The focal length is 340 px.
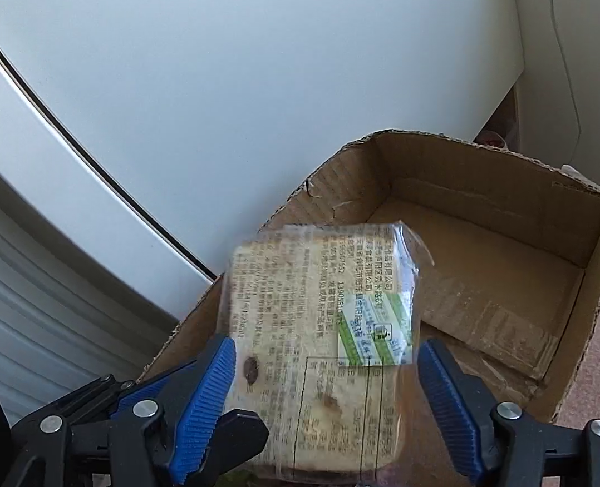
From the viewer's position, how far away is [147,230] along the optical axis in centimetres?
19.9

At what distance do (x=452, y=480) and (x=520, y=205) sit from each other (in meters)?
0.15

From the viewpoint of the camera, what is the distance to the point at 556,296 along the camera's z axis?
150 mm

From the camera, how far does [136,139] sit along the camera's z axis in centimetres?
17.9

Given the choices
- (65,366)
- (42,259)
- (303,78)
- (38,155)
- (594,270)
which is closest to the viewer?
(594,270)

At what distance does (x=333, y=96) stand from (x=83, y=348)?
1.219 feet

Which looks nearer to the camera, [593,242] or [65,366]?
[593,242]

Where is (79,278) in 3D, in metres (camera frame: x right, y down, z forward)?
(-0.228, 0.034, 0.300)

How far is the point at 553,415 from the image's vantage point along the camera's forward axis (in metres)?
0.08

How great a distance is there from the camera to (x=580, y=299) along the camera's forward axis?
0.13 meters

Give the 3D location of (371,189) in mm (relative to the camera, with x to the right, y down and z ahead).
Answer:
(50, -38, 238)

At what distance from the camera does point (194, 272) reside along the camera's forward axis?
0.764 ft

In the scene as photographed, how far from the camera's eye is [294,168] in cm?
26.2

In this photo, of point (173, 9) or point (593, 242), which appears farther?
point (173, 9)

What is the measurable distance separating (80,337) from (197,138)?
27.6 cm

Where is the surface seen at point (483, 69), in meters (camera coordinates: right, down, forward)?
(0.252, -0.248, 0.385)

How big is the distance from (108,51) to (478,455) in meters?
0.23

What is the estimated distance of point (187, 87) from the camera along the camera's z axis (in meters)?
0.19

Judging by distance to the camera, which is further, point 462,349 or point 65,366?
point 65,366

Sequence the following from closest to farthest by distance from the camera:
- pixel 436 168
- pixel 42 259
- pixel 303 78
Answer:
pixel 436 168
pixel 303 78
pixel 42 259

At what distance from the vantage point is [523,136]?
582 millimetres

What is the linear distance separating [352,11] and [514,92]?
475 millimetres

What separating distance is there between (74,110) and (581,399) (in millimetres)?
306
